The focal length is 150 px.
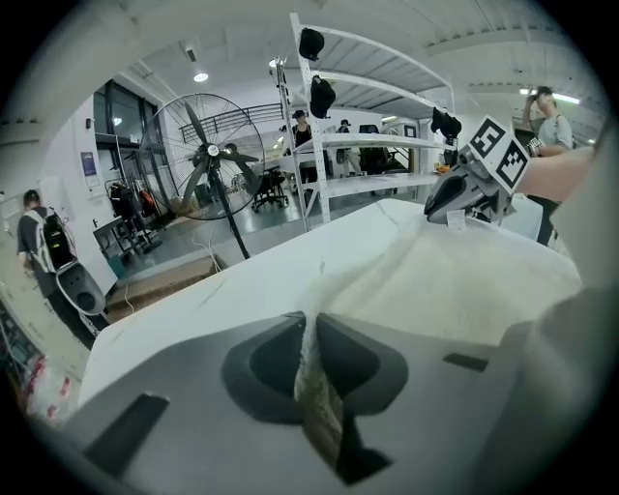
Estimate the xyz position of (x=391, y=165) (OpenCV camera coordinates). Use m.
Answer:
(1.350, -1.299, 2.053)

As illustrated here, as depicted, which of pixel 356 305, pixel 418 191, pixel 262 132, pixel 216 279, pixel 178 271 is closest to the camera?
pixel 356 305

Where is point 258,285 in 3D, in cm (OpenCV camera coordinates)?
(-6.0, 4.9, 16.4)

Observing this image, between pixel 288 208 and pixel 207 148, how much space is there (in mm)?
1500

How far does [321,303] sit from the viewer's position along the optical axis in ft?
0.410

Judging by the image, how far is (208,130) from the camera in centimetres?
62.4

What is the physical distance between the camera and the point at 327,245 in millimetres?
189

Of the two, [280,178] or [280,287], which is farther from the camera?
[280,178]

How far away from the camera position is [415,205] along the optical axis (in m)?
0.313

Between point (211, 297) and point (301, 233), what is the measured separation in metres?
1.569

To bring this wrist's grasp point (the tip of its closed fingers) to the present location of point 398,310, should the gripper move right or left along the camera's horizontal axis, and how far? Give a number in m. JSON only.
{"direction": "right", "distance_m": 0.069}

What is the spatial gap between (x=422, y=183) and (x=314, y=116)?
125.3cm

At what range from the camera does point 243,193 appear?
0.921 metres

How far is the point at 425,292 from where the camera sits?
11.5 centimetres

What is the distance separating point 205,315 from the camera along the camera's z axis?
130mm

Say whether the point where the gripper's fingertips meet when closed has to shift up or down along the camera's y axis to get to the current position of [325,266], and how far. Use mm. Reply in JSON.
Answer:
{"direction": "up", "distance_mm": 30}

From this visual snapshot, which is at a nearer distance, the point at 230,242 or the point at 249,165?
the point at 249,165

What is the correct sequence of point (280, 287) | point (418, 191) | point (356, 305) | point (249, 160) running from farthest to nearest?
1. point (418, 191)
2. point (249, 160)
3. point (280, 287)
4. point (356, 305)

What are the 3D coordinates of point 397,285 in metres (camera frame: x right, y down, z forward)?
(0.085, 0.040, 0.125)

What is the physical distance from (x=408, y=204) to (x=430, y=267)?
25.6 centimetres

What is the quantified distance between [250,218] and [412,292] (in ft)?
7.141

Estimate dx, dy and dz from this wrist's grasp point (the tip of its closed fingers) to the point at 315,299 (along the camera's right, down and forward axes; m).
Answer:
(-0.002, -0.003, 0.019)

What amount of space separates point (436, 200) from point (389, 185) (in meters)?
1.091

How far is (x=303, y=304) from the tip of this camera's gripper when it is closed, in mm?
21

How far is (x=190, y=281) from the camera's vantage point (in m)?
1.139

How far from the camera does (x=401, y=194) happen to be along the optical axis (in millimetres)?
2099

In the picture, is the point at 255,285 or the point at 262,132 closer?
the point at 255,285
